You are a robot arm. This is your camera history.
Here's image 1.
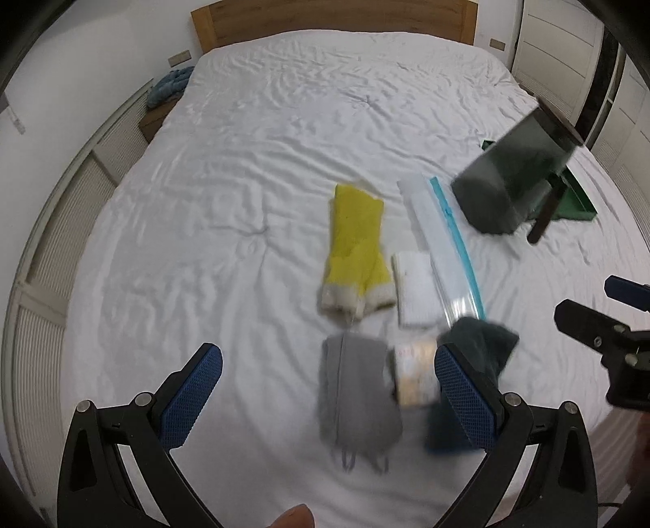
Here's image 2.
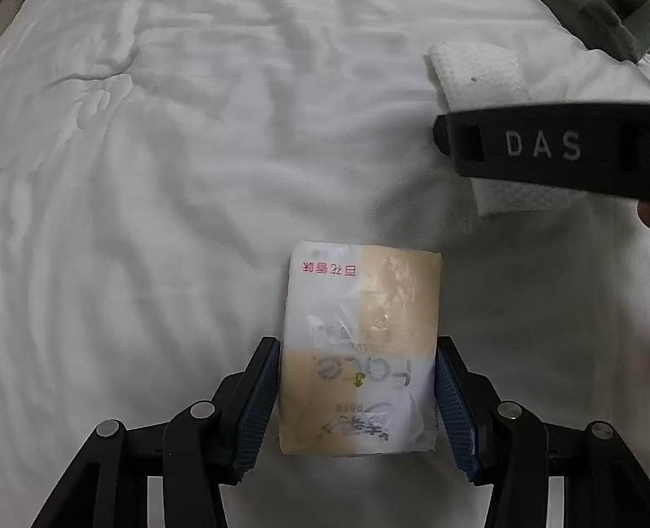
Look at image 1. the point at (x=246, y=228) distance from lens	14 inches
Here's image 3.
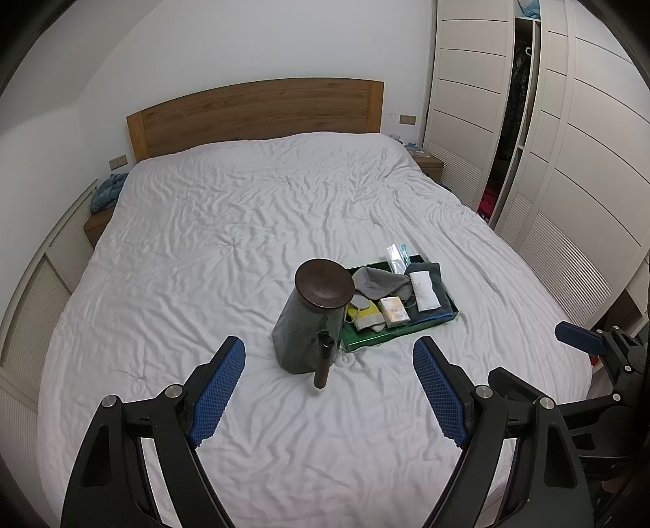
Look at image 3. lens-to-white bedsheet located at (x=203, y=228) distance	30 inches
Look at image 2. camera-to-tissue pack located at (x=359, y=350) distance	4 inches
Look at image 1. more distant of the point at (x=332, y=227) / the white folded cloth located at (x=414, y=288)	the point at (x=332, y=227)
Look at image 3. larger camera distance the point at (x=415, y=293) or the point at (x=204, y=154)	the point at (x=204, y=154)
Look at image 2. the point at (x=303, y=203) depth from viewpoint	5 inches
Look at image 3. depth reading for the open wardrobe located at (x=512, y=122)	43 inches
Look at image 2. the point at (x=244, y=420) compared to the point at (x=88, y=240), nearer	the point at (x=244, y=420)
